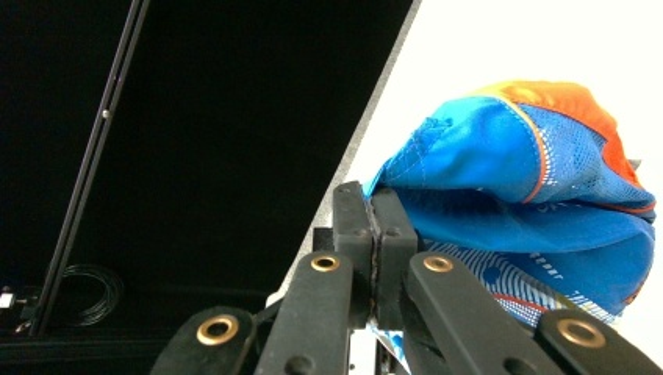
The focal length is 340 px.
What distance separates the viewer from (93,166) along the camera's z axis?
1033 mm

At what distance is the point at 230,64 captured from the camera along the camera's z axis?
44.76 inches

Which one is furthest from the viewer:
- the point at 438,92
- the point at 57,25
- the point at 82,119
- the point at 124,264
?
the point at 124,264

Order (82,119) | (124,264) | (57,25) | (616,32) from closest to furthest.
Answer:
(616,32) < (57,25) < (82,119) < (124,264)

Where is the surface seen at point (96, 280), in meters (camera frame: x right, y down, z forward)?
(-0.867, 0.345, 1.245)

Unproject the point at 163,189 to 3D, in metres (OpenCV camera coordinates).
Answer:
(-0.600, 0.010, 1.215)

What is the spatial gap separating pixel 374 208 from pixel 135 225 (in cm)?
134.4

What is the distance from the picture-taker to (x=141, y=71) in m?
1.035

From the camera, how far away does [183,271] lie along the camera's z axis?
1383 mm

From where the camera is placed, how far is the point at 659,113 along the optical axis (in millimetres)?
304

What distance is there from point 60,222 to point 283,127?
0.807m

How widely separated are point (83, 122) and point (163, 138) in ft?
0.727

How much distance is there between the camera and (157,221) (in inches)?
49.32

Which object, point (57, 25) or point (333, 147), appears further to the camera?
point (333, 147)

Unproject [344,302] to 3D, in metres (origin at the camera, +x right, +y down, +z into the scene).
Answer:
(0.002, 0.021, 0.061)

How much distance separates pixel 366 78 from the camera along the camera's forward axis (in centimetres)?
136.7

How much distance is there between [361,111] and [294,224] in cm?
57.0

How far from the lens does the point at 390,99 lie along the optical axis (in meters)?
0.615

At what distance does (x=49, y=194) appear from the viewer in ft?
3.450

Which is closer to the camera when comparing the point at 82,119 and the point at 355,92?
the point at 82,119

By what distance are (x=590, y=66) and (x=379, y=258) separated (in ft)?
1.344

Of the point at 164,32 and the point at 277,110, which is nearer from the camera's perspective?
the point at 164,32
